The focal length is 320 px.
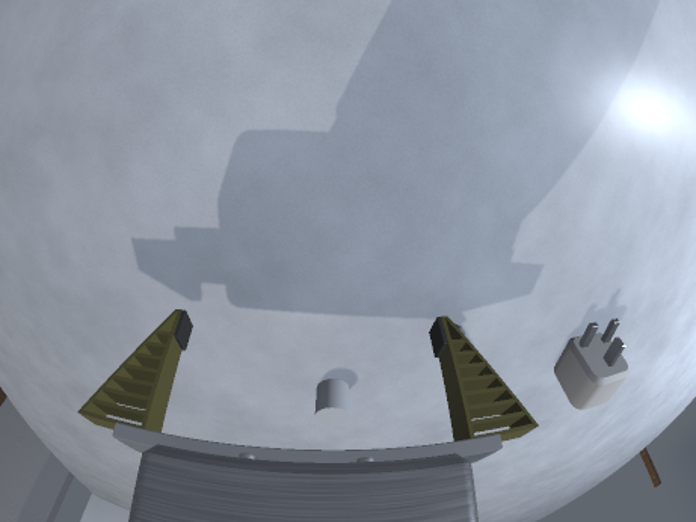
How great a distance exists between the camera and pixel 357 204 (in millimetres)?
119

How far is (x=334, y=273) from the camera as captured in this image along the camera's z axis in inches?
5.28

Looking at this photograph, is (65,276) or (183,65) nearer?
(183,65)

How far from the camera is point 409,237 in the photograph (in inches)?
5.01

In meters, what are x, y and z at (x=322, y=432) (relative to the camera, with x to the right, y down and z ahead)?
(-0.015, 0.119, 0.200)

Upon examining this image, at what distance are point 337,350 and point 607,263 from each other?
0.16 m

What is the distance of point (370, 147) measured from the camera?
0.356ft

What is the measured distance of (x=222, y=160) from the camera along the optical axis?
0.11 m

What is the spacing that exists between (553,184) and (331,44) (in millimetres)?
105

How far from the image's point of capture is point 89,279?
13.1 cm

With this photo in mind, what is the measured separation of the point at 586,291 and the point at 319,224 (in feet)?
0.51

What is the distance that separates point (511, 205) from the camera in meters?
0.12

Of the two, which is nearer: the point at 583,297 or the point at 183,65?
the point at 183,65

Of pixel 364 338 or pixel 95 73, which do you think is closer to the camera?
pixel 95 73

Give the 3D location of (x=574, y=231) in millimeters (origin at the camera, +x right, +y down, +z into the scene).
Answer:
(111, -14, 129)

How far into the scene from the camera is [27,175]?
0.10 m

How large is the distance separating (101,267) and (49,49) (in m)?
0.11
